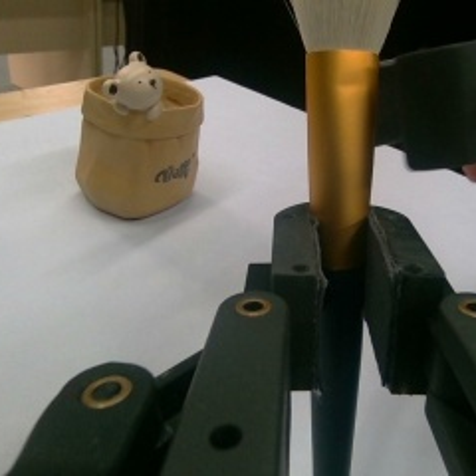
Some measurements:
What's the actual width across the pouch?
A: 2.9in
B: 6.2in
C: 1.3in
A: 2.9in
Could you tell me how long the pouch is in the real world?
A: 4.0in
B: 1.8in
A: 4.0in
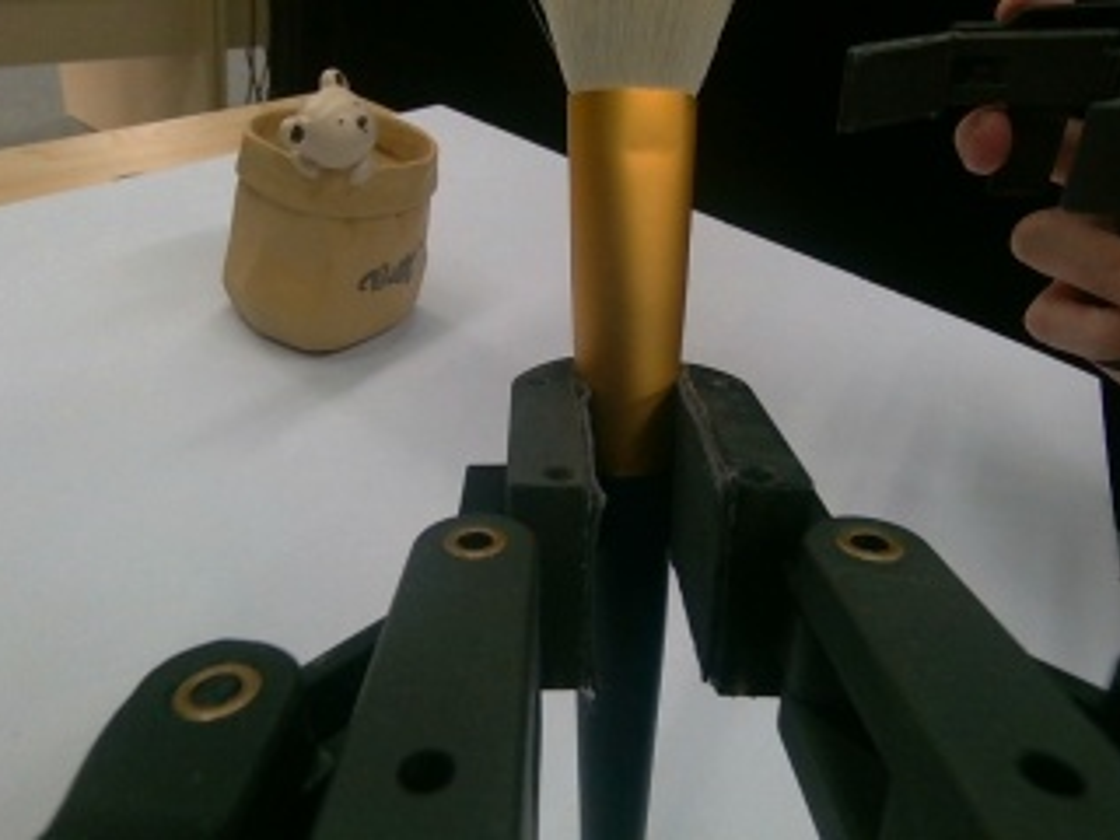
What's the actual width across the cup?
A: 2.9in
B: 2.0in
A: 2.9in
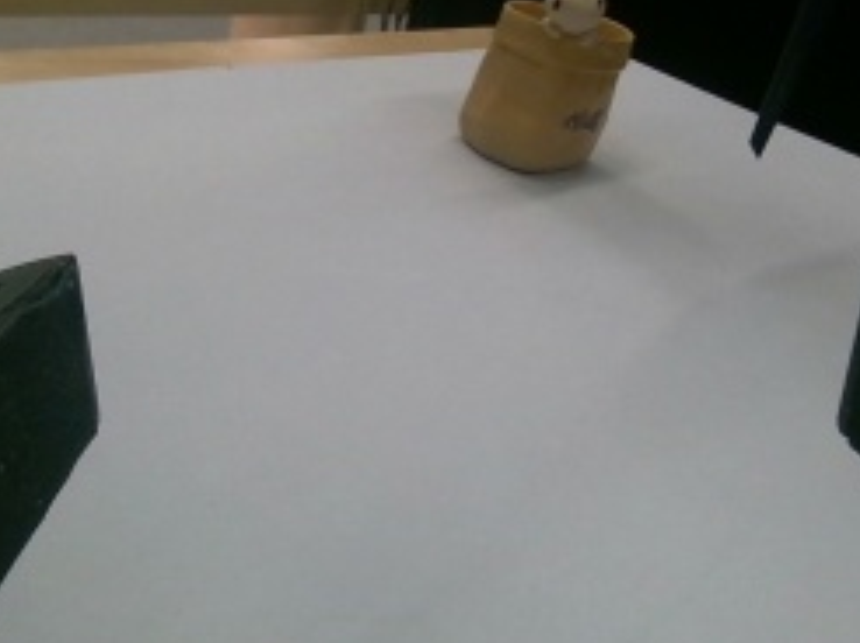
What's the actual width across the pot?
A: 3.0in
B: 5.1in
A: 3.0in
